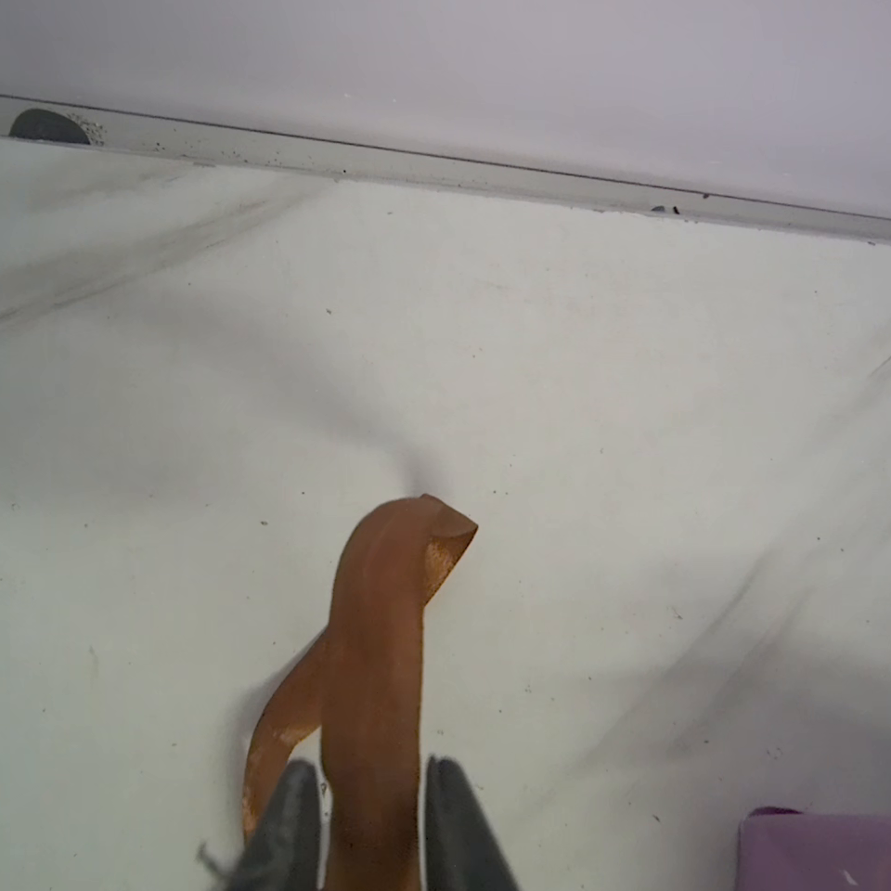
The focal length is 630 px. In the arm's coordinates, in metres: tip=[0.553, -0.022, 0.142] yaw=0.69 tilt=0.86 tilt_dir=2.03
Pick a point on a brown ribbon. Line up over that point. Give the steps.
Brown ribbon: pixel (374, 837)
Where the gripper would land: (383, 795)
Gap right in the image: about -0.005 m
Gap up in the image: about -0.003 m
Image right, in the arm's axes = (cos(yaw), sin(yaw)) = (cos(0.69), sin(0.69)) = (0.771, 0.637)
Image up, in the arm's axes = (-sin(yaw), cos(yaw)) = (-0.637, 0.771)
Move = gap right * image right + gap up * image up = -0.005 * (0.771, 0.637) + (-0.003) * (-0.637, 0.771) = (-0.002, -0.005) m
Target = tip + move = (0.553, -0.022) + (-0.002, -0.005) = (0.551, -0.027) m
Distance to move = sqrt((-0.002)^2 + (-0.005)^2) = 0.005 m
Lined up to begin with (within 0.02 m)? 0.005 < 0.02, so yes
